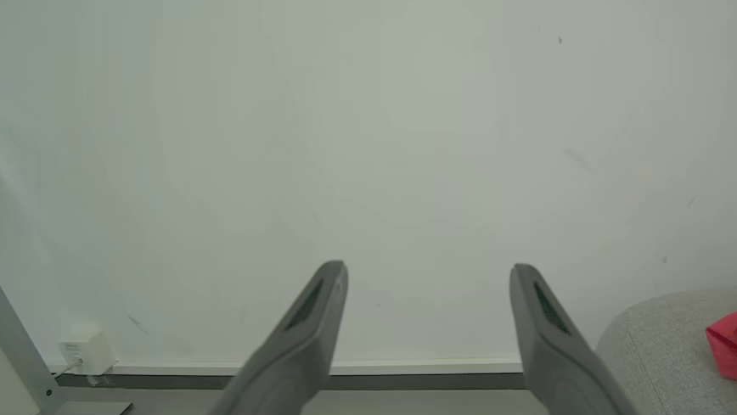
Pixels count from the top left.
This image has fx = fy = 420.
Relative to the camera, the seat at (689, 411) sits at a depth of 0.25 meters.
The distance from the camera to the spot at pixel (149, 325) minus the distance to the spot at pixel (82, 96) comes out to 0.14 meters.
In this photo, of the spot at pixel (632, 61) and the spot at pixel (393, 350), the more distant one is the spot at pixel (393, 350).
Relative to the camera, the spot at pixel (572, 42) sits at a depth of 0.53 meters.
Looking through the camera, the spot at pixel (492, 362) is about 0.71 meters away.
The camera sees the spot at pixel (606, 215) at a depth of 0.58 meters.
